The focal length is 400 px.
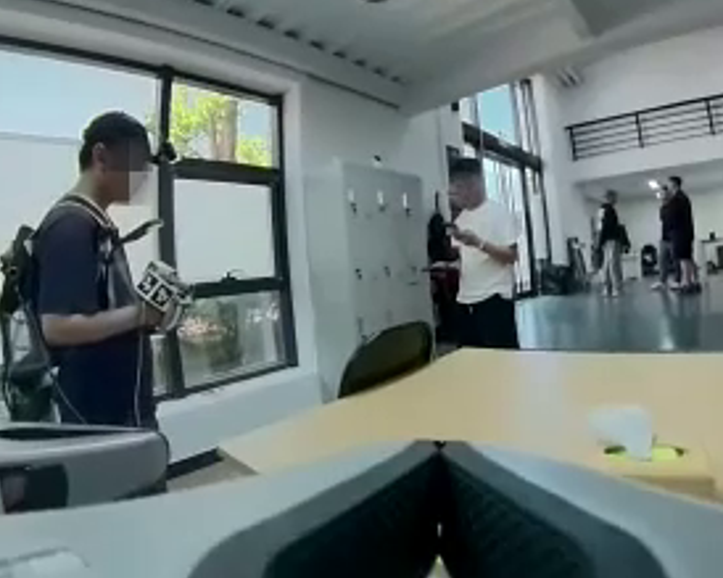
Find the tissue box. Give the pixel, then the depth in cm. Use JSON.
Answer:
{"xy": [663, 473], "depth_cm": 34.9}

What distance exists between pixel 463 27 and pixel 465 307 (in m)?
2.03

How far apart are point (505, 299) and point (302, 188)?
1610mm

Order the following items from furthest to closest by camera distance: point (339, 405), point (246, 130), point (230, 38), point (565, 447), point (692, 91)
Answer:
point (692, 91) > point (246, 130) > point (230, 38) > point (339, 405) > point (565, 447)

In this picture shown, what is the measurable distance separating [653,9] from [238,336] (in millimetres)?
3738

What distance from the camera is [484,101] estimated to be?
14.401 ft

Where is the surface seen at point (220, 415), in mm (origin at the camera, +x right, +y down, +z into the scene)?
(-906, 803, 2521)

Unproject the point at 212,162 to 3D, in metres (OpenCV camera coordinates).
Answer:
(-1.037, -0.836, 2.625)

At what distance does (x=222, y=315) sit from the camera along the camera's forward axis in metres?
2.79

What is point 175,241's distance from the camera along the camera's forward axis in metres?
2.51

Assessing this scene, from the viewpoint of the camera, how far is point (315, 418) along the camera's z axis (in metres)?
0.97

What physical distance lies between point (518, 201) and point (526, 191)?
0.17 meters

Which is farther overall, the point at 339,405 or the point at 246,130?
the point at 246,130

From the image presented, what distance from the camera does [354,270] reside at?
2597mm

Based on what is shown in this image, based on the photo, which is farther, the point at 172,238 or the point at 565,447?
the point at 172,238

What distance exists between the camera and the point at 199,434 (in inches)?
95.46

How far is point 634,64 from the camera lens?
379.5 centimetres

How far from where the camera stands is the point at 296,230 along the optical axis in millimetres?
2902
